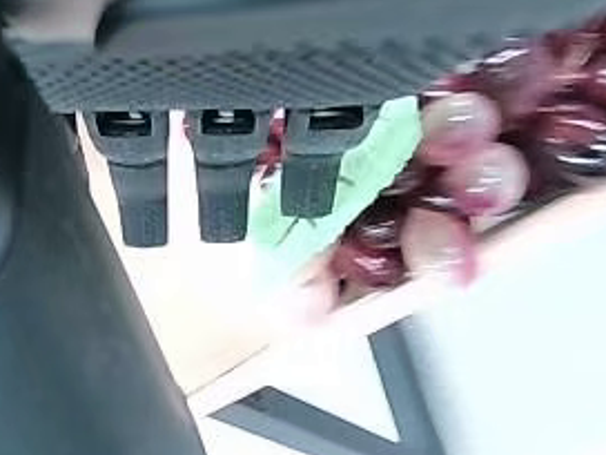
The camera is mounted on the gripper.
farther-by the spot at pixel (575, 369) vs the spot at pixel (333, 88): 522 mm
depth at the spot at pixel (538, 427): 599 mm
depth to the spot at pixel (598, 286): 628 mm
farther one between the spot at pixel (74, 45) and the spot at pixel (424, 409): the spot at pixel (424, 409)
measured depth of the spot at pixel (299, 59): 73 mm
the spot at pixel (74, 45) to the spot at pixel (424, 409) straight line: 637 mm
